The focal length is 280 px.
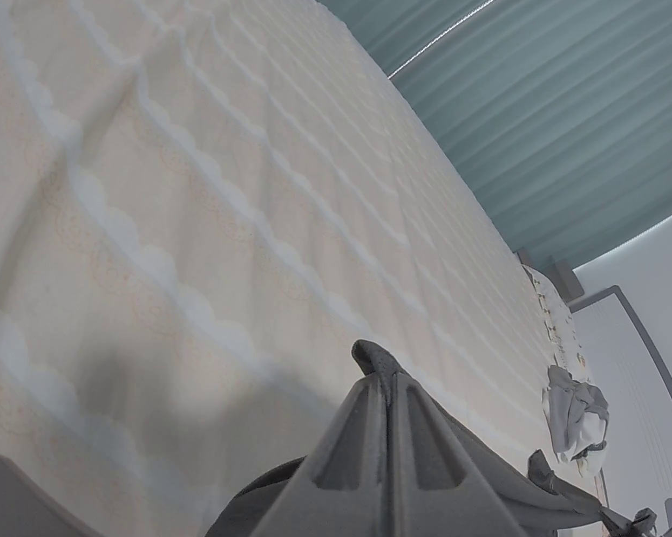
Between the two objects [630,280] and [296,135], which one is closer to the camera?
[296,135]

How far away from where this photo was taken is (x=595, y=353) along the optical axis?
1.104m

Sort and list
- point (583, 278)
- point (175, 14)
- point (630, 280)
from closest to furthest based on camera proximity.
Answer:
point (175, 14), point (630, 280), point (583, 278)

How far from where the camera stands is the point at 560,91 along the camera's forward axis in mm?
912

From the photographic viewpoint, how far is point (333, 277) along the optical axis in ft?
0.768

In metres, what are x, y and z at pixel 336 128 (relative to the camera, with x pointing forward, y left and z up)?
(0.363, 0.004, 0.194)

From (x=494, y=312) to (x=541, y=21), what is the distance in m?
1.347

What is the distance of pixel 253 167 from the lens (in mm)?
218

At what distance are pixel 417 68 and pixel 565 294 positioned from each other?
5.222 feet

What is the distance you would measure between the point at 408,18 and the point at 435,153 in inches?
29.65

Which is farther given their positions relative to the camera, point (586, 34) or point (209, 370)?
point (586, 34)

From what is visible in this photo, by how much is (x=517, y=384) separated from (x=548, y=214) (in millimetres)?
1400

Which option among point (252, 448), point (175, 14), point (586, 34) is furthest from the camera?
point (586, 34)

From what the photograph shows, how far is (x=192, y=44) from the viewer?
0.216 metres

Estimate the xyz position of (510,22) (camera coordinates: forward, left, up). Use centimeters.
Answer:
(80.7, -74.4, 110.1)

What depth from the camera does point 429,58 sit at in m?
1.049

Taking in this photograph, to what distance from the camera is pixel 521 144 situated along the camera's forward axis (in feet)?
3.795

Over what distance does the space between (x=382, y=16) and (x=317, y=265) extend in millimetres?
1390

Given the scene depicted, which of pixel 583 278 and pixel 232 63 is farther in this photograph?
pixel 583 278

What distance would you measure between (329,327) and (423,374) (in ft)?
0.401

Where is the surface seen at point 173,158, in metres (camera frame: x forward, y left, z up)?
(0.167, 0.110, 0.069)

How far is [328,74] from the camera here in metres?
0.448

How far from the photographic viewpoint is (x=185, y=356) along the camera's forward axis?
0.133 metres
